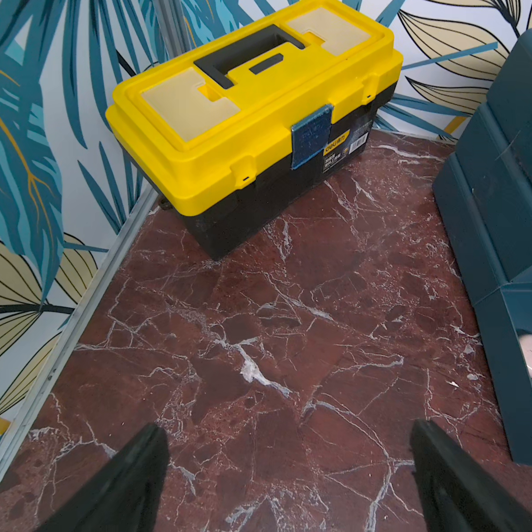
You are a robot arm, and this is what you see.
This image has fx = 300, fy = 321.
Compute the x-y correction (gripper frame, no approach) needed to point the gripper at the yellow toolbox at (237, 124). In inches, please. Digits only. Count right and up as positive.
[-2.0, 2.8]
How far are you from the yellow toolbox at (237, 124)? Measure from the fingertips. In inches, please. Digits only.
11.0
